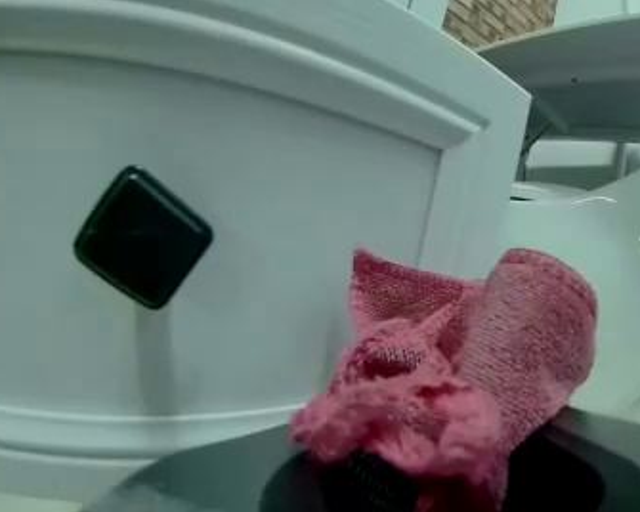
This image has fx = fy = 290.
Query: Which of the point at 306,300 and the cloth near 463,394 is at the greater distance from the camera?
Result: the point at 306,300
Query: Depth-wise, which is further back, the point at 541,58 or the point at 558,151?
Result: the point at 558,151
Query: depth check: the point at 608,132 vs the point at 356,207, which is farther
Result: the point at 608,132
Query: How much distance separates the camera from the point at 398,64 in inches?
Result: about 4 inches
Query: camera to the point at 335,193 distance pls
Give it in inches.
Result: about 4 inches
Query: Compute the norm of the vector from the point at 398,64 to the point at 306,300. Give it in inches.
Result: about 4 inches
